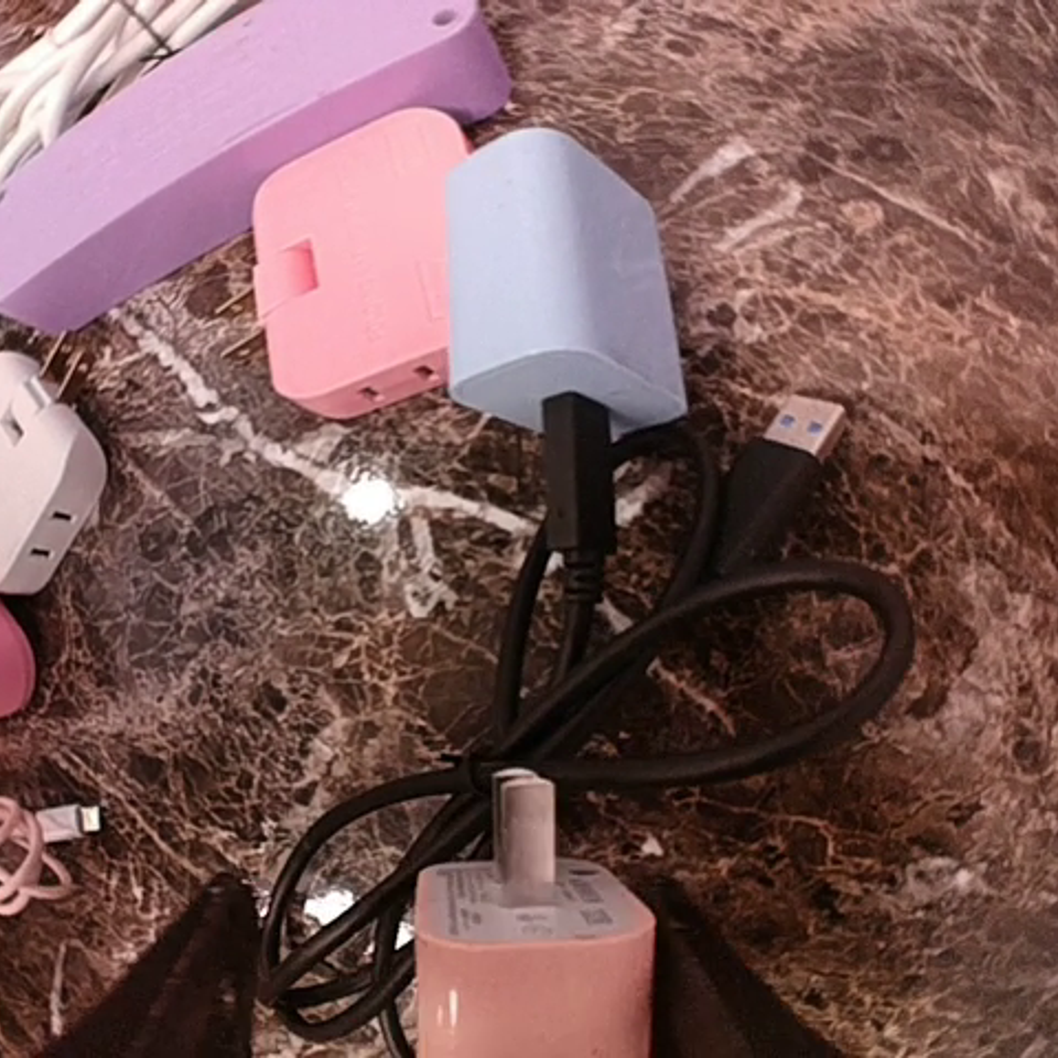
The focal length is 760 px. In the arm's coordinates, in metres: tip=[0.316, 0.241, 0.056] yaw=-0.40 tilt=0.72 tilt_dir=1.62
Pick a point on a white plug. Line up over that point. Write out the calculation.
White plug: at (18, 463)
Spot straight below the gripper: (445, 914)
Offset right in the image: about -0.137 m
Offset up in the image: about 0.086 m
Image right, in the arm's axes = (cos(yaw), sin(yaw)) = (cos(-0.40), sin(-0.40)) = (0.921, -0.389)
Image up, in the arm's axes = (-sin(yaw), cos(yaw)) = (0.389, 0.921)
Move = offset right * image right + offset up * image up = -0.137 * (0.921, -0.389) + 0.086 * (0.389, 0.921) = (-0.093, 0.132) m
New position = tip + move = (0.316, 0.241) + (-0.093, 0.132) = (0.223, 0.373) m
Length of the move = sqrt((-0.093)^2 + 0.132^2) = 0.161 m
Lined up before the move (within 0.02 m)? 0.161 >= 0.02, so no
